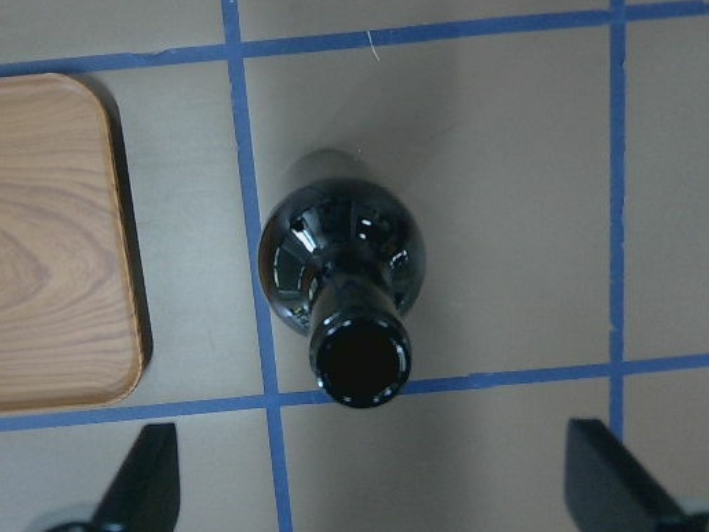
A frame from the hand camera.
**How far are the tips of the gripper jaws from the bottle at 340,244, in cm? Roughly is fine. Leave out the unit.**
10

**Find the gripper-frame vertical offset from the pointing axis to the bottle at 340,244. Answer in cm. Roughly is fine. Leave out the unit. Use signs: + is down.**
-3

